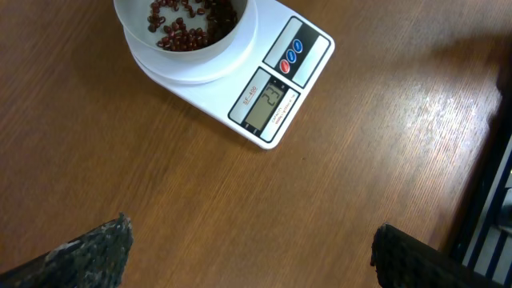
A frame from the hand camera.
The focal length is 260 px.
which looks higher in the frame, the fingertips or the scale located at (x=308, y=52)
The scale located at (x=308, y=52) is higher in the frame.
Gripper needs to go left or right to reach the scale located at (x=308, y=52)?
Looks like right.
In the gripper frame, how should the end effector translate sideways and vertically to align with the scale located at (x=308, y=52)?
The gripper should go 0.059 metres right and 0.036 metres up.
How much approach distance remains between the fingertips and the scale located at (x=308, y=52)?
Around 0.242 metres to go.
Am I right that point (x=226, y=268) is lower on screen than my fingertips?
Yes.
